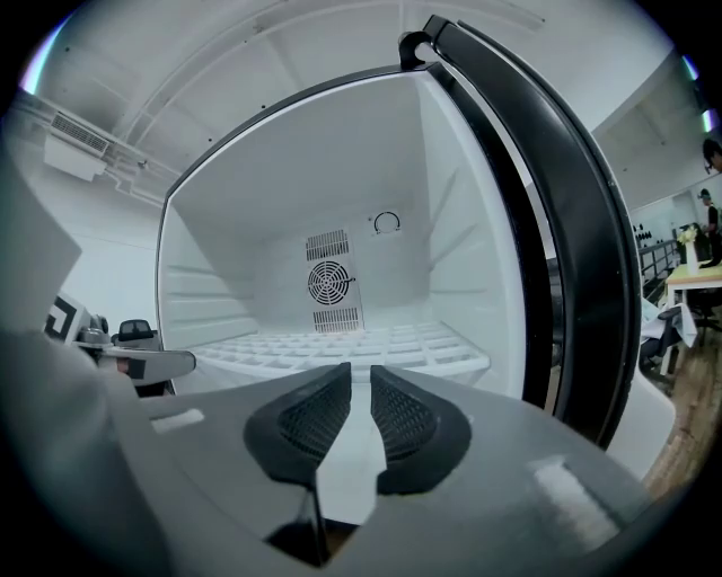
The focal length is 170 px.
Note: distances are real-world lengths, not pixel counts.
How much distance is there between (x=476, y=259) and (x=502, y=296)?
0.032m

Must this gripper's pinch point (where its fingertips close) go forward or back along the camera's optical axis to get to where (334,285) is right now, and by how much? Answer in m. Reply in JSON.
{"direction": "forward", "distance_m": 0.196}

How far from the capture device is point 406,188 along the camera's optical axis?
23.5cm

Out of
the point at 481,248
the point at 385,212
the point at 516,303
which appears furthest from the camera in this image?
the point at 385,212

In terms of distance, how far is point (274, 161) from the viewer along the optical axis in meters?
0.161

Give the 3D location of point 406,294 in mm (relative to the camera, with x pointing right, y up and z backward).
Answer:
(74, -19, -271)

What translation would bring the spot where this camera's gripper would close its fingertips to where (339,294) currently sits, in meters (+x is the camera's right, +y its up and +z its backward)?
(-0.033, 0.032, -0.193)

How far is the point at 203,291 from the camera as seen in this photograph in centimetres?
21.7

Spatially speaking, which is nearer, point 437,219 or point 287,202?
point 437,219

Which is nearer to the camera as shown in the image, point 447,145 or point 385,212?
point 447,145

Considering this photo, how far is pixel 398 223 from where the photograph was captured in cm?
28.0

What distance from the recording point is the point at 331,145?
0.155 metres

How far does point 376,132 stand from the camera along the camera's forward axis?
14.1cm

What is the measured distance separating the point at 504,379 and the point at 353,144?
9.38 inches

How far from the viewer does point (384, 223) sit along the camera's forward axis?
28.7 cm

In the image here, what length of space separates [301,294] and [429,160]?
0.958ft

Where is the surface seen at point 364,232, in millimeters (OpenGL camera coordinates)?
(6, 90, -294)

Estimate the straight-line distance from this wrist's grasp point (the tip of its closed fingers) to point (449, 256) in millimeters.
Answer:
122

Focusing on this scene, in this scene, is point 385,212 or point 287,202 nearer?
point 287,202

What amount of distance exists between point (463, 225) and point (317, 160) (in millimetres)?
176

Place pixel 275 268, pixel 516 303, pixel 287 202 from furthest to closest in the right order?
pixel 275 268, pixel 287 202, pixel 516 303

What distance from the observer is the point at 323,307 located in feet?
1.007

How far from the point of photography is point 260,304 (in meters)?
0.332

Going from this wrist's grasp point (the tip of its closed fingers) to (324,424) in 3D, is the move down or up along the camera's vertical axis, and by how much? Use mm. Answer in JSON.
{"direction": "down", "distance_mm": 22}

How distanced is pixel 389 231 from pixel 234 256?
298 mm

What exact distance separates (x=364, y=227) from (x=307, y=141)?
171 mm

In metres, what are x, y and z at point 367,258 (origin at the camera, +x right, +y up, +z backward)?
(0.010, 0.042, -0.291)
